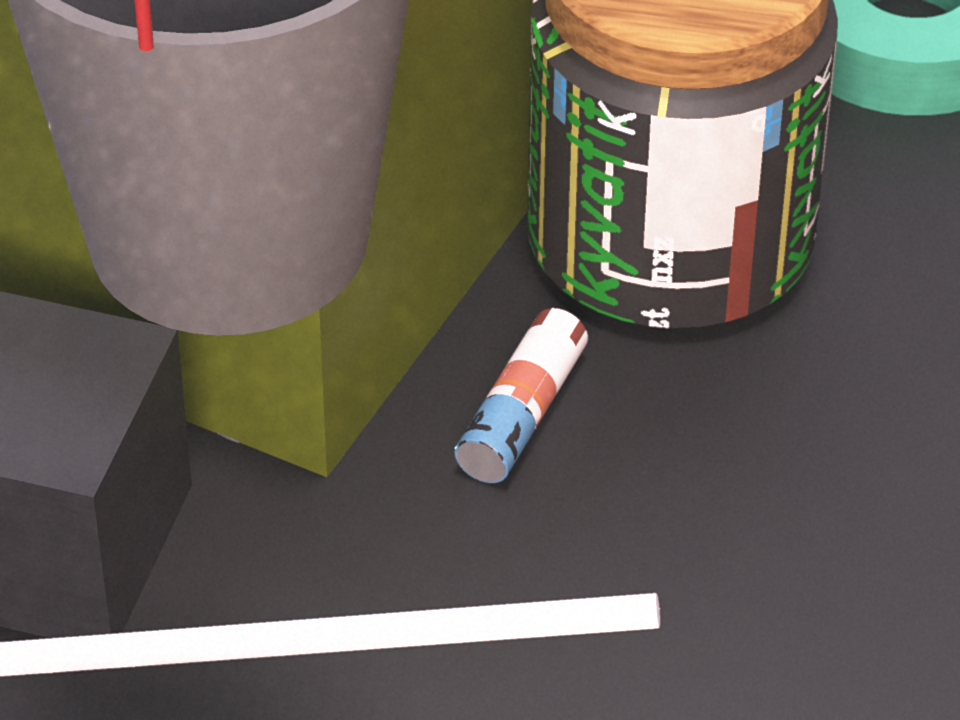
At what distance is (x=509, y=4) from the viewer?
785mm

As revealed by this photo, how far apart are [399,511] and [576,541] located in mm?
44

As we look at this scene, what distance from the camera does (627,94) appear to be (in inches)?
30.03

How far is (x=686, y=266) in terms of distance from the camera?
795 millimetres

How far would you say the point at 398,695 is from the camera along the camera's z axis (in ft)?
2.416

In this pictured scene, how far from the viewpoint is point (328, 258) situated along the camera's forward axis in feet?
1.944

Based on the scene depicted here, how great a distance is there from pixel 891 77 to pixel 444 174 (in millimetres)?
150

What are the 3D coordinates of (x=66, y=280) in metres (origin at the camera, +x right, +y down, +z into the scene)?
(-0.101, -0.019, 0.782)

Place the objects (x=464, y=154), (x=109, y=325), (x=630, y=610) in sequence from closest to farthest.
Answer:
(x=630, y=610)
(x=109, y=325)
(x=464, y=154)

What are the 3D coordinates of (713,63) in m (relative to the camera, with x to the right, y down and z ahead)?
(0.055, -0.070, 0.752)

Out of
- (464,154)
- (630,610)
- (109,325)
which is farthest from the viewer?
(464,154)

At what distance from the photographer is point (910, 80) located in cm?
86.8

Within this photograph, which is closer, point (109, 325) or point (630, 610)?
point (630, 610)

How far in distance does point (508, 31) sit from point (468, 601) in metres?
0.143

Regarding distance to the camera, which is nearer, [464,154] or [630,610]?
[630,610]

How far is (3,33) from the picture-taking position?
0.731 m

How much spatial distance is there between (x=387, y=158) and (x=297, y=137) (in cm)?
19.0

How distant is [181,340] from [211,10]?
0.176 metres

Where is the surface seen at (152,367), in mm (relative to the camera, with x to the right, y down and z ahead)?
(-75, 2, 733)

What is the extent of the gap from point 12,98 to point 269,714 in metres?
0.155

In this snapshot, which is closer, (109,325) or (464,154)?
(109,325)

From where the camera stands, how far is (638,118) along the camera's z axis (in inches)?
30.04

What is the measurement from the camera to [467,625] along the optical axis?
47.1 cm
